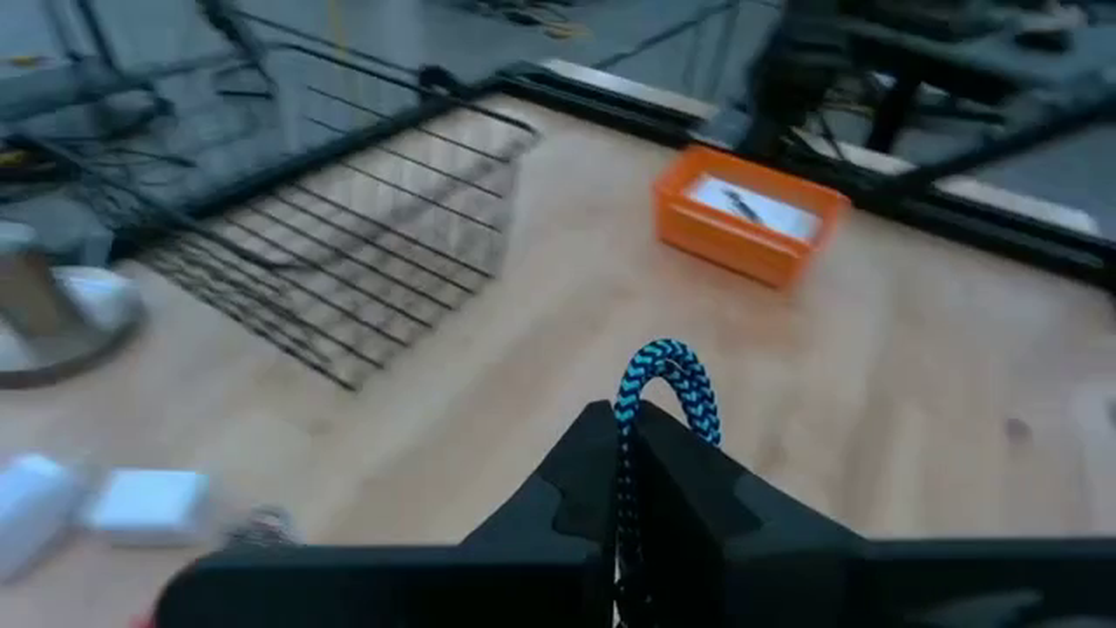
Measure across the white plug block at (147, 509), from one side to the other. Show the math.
Actual size ≈ 3.7 cm
Opposite edges: (147, 470), (147, 545)
Size in the image = 545 - 470 = 75 px
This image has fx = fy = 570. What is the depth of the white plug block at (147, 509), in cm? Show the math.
Depth = focal length × actual size / size in the image = 570 × 3.7 / 75 = 28.1 cm
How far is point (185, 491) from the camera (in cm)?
28.6
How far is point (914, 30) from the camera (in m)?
1.019
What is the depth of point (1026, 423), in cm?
40.5
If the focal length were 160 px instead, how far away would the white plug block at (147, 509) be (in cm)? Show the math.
Depth = focal length × actual size / size in the image = 160 × 3.7 / 75 = 7.9 cm
